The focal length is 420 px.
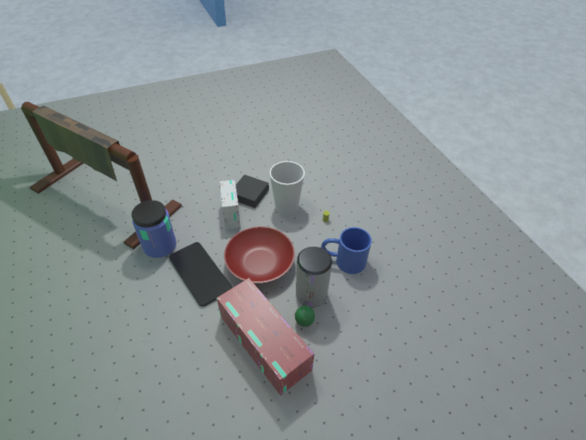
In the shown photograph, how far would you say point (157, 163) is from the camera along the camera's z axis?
1.14m

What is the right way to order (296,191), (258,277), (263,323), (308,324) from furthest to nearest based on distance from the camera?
1. (296,191)
2. (258,277)
3. (308,324)
4. (263,323)

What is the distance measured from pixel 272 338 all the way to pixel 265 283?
17.5 centimetres

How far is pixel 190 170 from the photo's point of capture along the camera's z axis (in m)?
1.13

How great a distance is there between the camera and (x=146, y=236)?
86.9cm

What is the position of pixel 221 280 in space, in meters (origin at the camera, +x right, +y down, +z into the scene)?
(-0.151, 0.126, 0.883)

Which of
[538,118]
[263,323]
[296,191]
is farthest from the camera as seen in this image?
[538,118]

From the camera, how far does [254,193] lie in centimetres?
103.2

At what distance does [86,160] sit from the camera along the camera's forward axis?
92.3 cm

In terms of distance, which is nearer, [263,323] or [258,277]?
[263,323]

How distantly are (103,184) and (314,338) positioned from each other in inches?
26.55

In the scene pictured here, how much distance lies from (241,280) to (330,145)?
1.688 ft

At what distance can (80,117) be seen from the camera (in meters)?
1.28

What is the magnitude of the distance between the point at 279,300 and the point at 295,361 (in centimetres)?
17.8

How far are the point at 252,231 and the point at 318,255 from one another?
0.21 m

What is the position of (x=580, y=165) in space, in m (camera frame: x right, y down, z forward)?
(1.498, -0.283, 2.191)

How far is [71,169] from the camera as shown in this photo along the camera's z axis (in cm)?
110.8

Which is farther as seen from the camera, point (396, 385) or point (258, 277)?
point (258, 277)

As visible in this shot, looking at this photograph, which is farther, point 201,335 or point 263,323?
point 201,335

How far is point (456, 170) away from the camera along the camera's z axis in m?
1.15

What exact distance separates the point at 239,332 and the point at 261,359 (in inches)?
2.70

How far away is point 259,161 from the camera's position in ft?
3.79

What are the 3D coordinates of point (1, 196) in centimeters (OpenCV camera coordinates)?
(-72.5, -5.8, 104.7)
